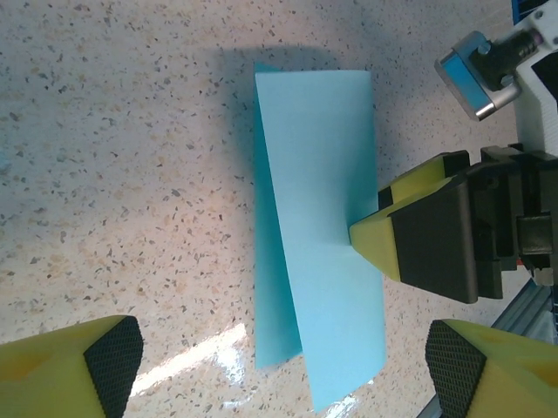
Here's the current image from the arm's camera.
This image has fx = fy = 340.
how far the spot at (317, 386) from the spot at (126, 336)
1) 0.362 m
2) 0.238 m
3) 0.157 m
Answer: 3) 0.157 m
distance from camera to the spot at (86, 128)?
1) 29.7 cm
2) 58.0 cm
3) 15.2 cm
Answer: 3) 15.2 cm
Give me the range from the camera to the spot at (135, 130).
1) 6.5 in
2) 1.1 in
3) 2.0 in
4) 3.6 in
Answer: 1) 6.5 in
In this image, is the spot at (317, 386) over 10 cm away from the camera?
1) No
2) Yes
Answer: 2) Yes
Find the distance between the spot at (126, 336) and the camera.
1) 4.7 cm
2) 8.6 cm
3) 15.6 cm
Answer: 2) 8.6 cm
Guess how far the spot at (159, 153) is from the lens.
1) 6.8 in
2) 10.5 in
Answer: 1) 6.8 in
